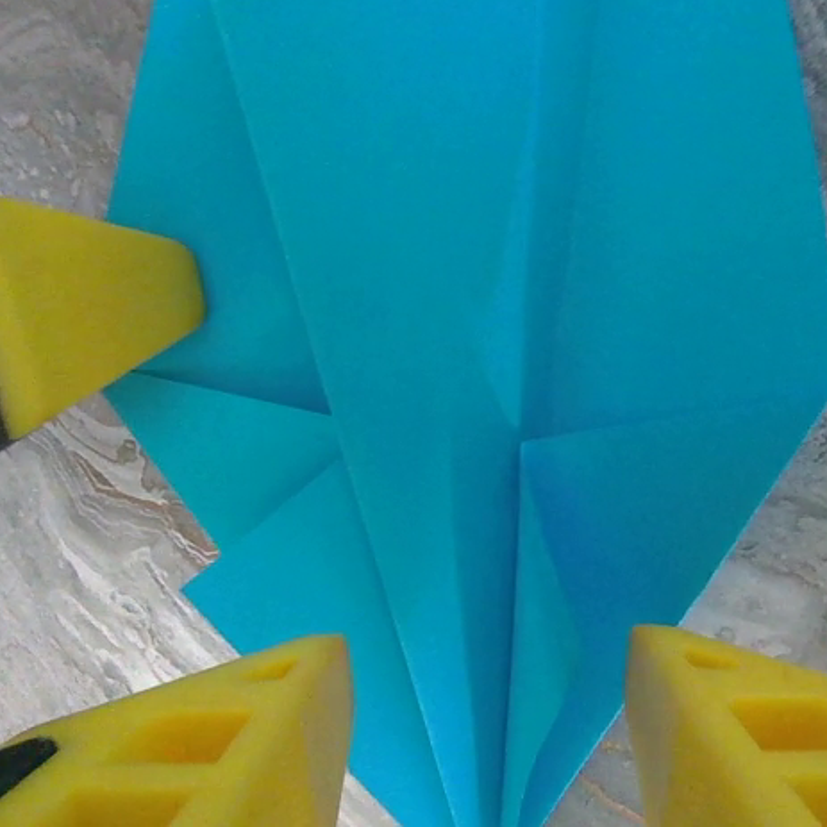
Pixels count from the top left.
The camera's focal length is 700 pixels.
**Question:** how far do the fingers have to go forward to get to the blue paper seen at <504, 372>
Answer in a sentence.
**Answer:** In the gripper's forward direction, the gap from the tips to the blue paper seen at <504, 372> measures 27 mm.

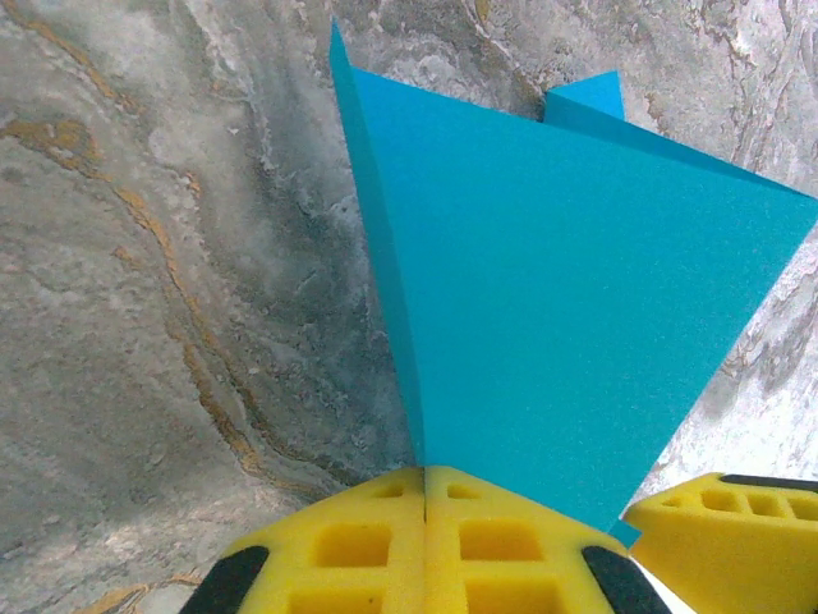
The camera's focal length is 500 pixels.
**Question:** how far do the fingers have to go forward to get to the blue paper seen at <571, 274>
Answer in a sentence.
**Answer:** In the gripper's forward direction, the gap from the tips to the blue paper seen at <571, 274> measures 21 mm.

